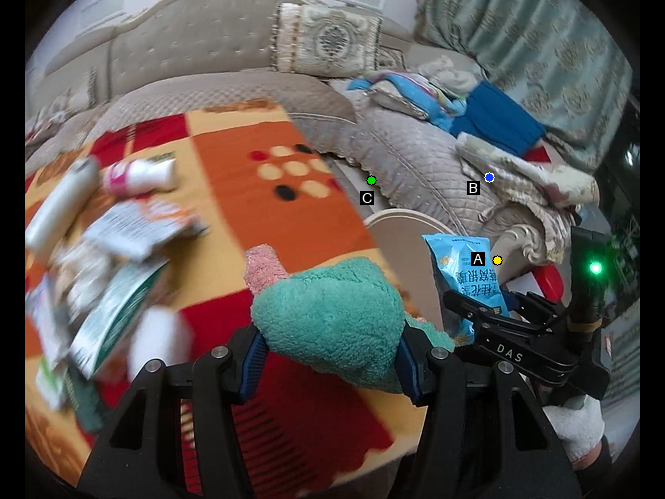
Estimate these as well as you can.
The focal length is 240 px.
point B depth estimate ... 62.1 centimeters
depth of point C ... 116.9 centimeters
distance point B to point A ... 27.2 centimeters
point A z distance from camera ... 61.5 centimeters
